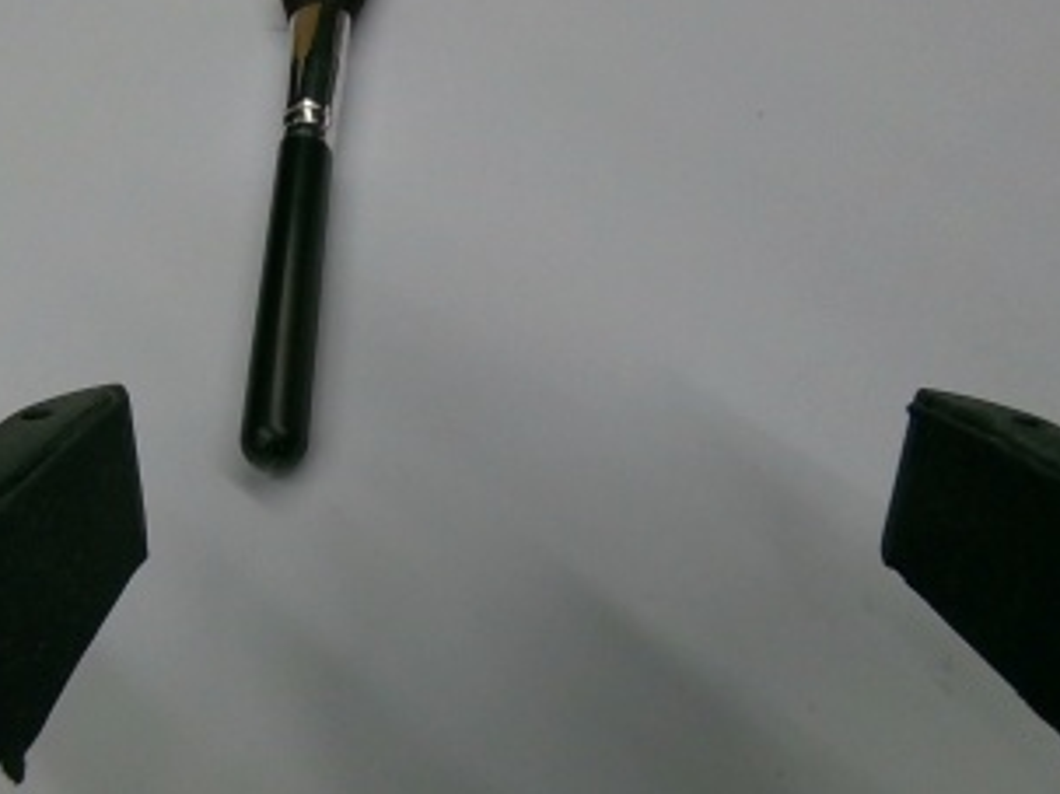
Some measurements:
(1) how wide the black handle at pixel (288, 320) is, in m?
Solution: Roughly 0.010 m
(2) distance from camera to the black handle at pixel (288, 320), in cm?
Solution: Roughly 13.9 cm
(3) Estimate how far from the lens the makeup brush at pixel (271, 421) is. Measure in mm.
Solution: Roughly 128 mm
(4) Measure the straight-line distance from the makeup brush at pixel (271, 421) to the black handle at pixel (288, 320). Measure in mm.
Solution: Roughly 21 mm
